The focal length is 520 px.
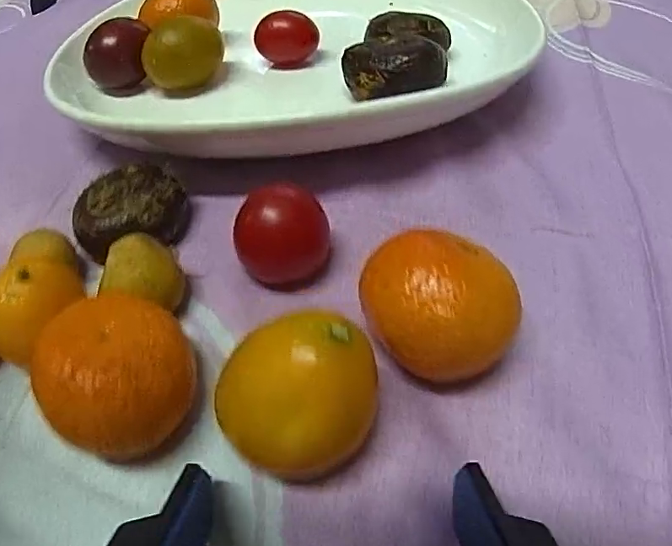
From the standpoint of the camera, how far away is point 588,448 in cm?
12.0

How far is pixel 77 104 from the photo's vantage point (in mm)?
214

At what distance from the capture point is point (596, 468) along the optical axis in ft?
0.381

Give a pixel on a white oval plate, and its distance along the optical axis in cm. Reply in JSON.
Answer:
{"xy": [484, 81], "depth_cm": 17.2}

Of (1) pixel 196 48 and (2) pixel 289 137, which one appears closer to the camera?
(2) pixel 289 137

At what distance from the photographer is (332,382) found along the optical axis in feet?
0.339

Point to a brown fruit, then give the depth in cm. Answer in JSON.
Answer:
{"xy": [131, 211], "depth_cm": 16.2}

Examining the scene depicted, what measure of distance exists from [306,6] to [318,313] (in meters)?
0.270

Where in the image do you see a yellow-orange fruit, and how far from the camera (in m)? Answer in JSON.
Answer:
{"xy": [296, 393], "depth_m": 0.103}

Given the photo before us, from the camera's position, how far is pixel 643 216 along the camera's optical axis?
0.174 m

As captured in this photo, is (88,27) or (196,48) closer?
(196,48)

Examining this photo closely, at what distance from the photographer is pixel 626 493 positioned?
0.362 ft

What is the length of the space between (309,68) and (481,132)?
0.092m

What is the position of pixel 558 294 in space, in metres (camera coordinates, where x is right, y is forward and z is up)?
(0.070, 0.154, -0.005)

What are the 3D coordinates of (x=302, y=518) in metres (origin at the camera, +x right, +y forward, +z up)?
(-0.008, 0.114, -0.059)

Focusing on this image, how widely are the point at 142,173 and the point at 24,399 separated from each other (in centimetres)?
8.7

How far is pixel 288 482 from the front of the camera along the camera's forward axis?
0.396 feet

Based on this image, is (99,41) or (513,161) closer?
(513,161)

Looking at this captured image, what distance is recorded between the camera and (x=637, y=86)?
0.234 metres
